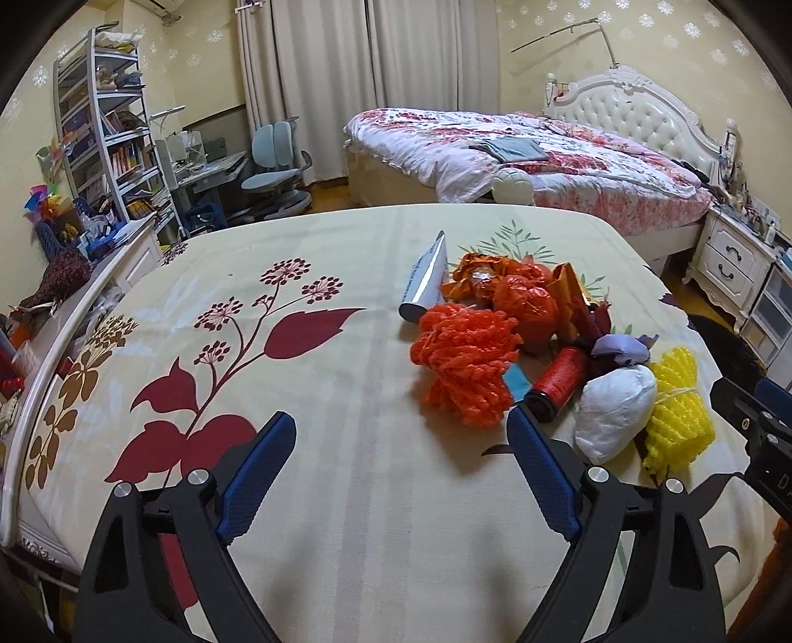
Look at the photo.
Operator: Would 'it's to the left of the silver tube' be a correct hint for locating the red roll in this photo?
Robot: No.
Operator: Pick the item nearer the photo's right edge: the silver tube or the red roll?
Robot: The red roll.
Operator: Is the strip of image to the left of the white crumpled bag located at 614,413 narrower than the strip to its right?
Robot: No.
Operator: If the silver tube were perfectly sharp in this shot, would any blur on the red roll come from it being behind the focus or in front of the focus?
Robot: In front of the focus.
Operator: If the white crumpled bag located at 614,413 were dragged vertically to the bottom of the photo, would the bottom-left quarter contain it?
Robot: No.
